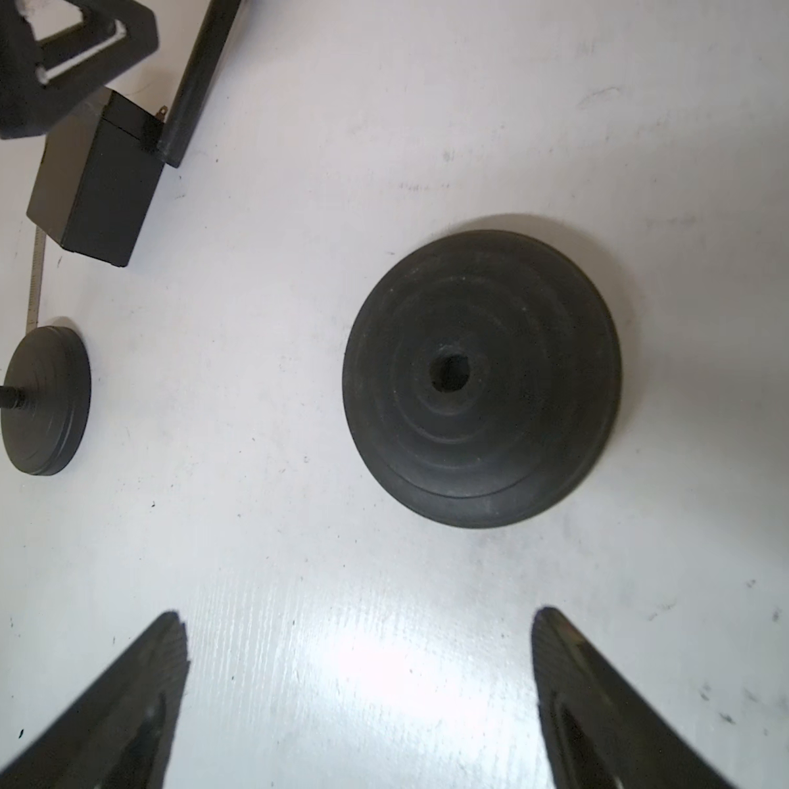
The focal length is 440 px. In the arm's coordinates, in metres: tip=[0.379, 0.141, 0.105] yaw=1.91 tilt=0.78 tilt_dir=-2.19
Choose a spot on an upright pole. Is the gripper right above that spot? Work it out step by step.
Upright pole: pixel (47, 399)
Spot straight below the gripper: (474, 555)
Error right in the picture ≈ -0.322 m
Error up in the picture ≈ 0.077 m
Picture right, in the arm's axes = (cos(yaw), sin(yaw)) = (cos(1.91), sin(1.91)) = (-0.333, 0.943)
Picture up, in the arm's axes = (-sin(yaw), cos(yaw)) = (-0.943, -0.333)
Move = error right × picture right + error up × picture up = -0.322 × (-0.333, 0.943) + 0.077 × (-0.943, -0.333) = (0.035, -0.329) m
Target = tip + move = (0.379, 0.141) + (0.035, -0.329) = (0.414, -0.188) m
Length of the move = √(0.035² + (-0.329)²) = 0.331 m
Lined up (within 0.02 m)? 0.331 ≥ 0.02, so no
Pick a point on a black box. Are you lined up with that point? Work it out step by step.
Black box: pixel (95, 198)
Spot straight below the gripper: (474, 555)
Error right in the picture ≈ -0.235 m
Error up in the picture ≈ 0.195 m
Picture right, in the arm's axes = (cos(yaw), sin(yaw)) = (cos(1.91), sin(1.91)) = (-0.333, 0.943)
Picture up, in the arm's axes = (-sin(yaw), cos(yaw)) = (-0.943, -0.333)
Move = error right × picture right + error up × picture up = -0.235 × (-0.333, 0.943) + 0.195 × (-0.943, -0.333) = (-0.106, -0.287) m
Target = tip + move = (0.379, 0.141) + (-0.106, -0.287) = (0.273, -0.146) m
Length of the move = √((-0.106)² + (-0.287)²) = 0.306 m
Lined up (within 0.02 m)? 0.306 ≥ 0.02, so no
